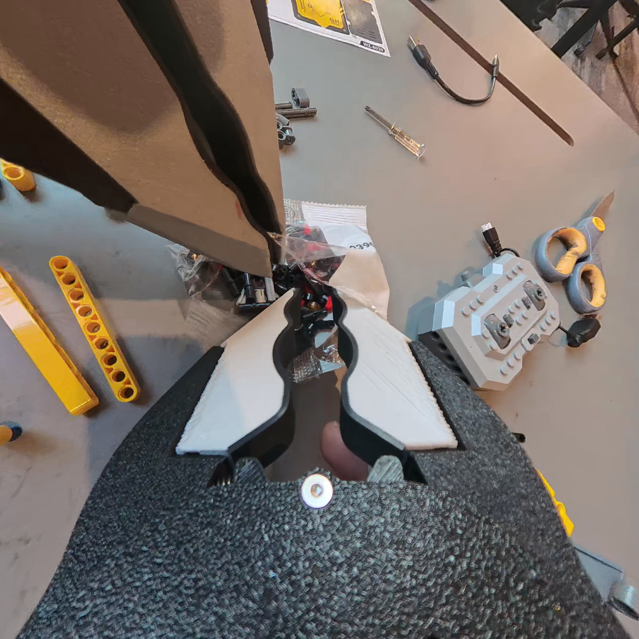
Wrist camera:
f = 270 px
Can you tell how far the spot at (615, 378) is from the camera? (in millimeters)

247 mm

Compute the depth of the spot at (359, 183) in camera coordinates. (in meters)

0.201 m

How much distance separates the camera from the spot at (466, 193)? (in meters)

0.241 m

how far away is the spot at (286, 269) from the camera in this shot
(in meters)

0.139 m

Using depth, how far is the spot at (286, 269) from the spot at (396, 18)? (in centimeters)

32.7 cm

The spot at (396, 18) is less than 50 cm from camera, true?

Yes

